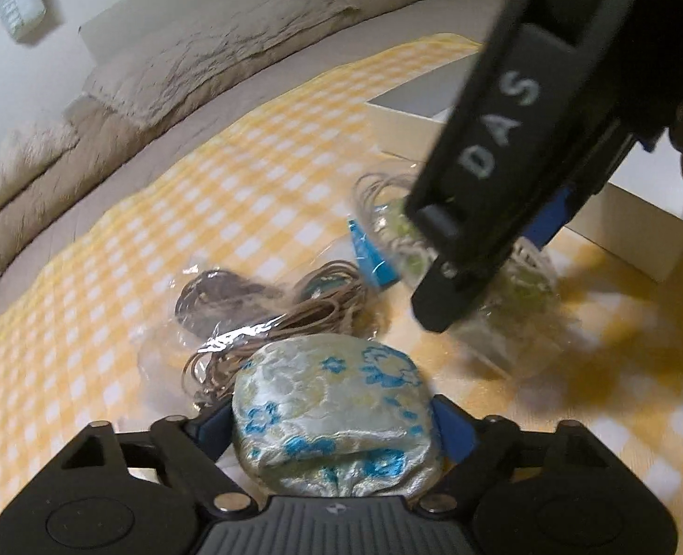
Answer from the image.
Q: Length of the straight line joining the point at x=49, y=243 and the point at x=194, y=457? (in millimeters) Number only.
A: 667
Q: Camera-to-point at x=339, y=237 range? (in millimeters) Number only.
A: 257
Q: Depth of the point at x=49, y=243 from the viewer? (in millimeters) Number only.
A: 482
